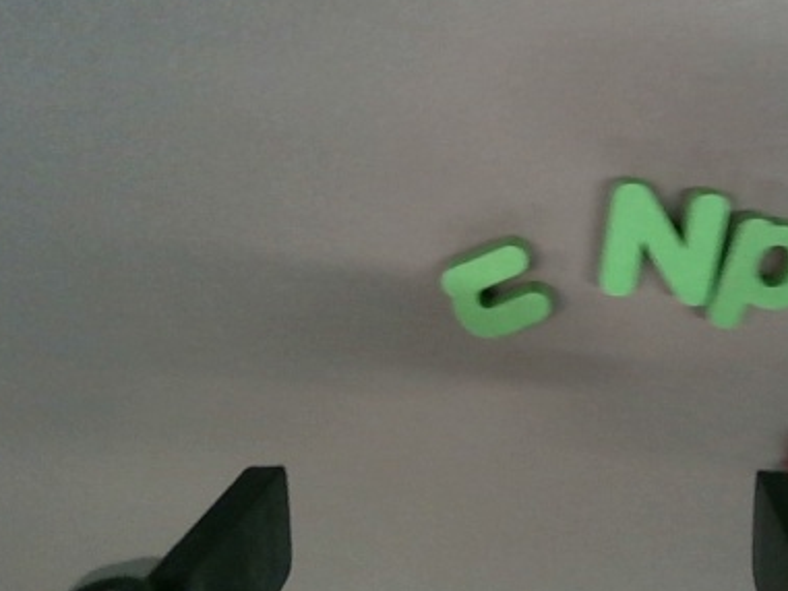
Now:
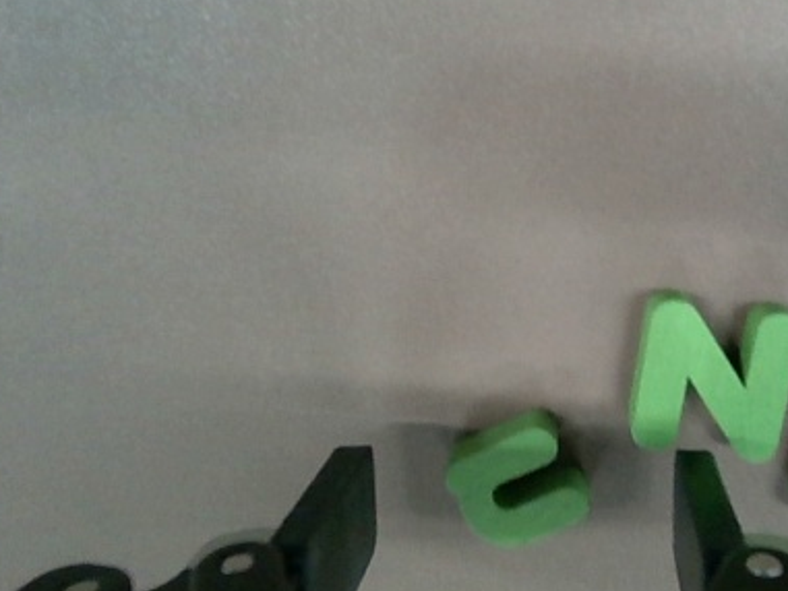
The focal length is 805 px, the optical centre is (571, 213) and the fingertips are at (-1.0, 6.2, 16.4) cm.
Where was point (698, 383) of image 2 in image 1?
[651, 247]
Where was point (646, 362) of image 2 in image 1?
[612, 231]
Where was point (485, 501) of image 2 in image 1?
[470, 301]
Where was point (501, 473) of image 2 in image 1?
[484, 280]
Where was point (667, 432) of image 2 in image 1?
[625, 285]
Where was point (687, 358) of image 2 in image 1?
[643, 228]
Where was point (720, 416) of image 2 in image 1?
[668, 273]
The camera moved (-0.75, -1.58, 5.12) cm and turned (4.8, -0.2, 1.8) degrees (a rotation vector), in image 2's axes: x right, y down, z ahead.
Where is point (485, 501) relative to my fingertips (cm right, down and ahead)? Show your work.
Same point in image 1: (470, 301)
Lens distortion: small
With the camera's turn undone = (470, 301) rotated by (-4.8, 0.2, -1.8) degrees = (475, 373)
Shift in y = 373 - 501 = -128 px
Pixels from centre = 373 - 213 = 160 px
Depth = (focal length * move down - pixels from centre * move ahead) / shift = (805 * (-1.58) - 160 * 5.12) / (-128) = (-1271.9 - 819.2) / (-128) = -2091.1 / (-128) = 16.3 cm
Right of the camera = (x - centre x) * depth / focal length = (485 - 571) * 16.3 / 805 = -1.7 cm
Down from the camera = (y - centre y) * depth / focal length = (501 - 213) * 16.3 / 805 = 5.8 cm
From the fingertips = (right, down, depth) - fingertips = (-1.7, 5.8, 16.3) - (-1.0, 6.2, 16.4) = (-0.7, -0.4, -0.1) cm
If I closed now, would that point be between the fingertips? yes
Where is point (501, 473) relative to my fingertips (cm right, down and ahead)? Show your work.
Same point in image 1: (484, 280)
Lens distortion: small
With the camera's turn undone = (484, 280) rotated by (-4.8, 0.2, -1.8) degrees = (489, 351)
Shift in y = 351 - 473 = -122 px
Pixels from centre = 351 - 213 = 138 px
Depth = (focal length * move down - pixels from centre * move ahead) / shift = (805 * (-1.58) - 138 * 5.12) / (-122) = (-1271.9 - 706.56) / (-122) = -1978.46 / (-122) = 16.2 cm
Right of the camera = (x - centre x) * depth / focal length = (501 - 571) * 16.2 / 805 = -1.4 cm
Down from the camera = (y - centre y) * depth / focal length = (473 - 213) * 16.2 / 805 = 5.2 cm
From the fingertips = (right, down, depth) - fingertips = (-1.4, 5.2, 16.2) - (-1.0, 6.2, 16.4) = (-0.4, -1.0, -0.2) cm
If I closed now, would that point be between the fingertips? yes
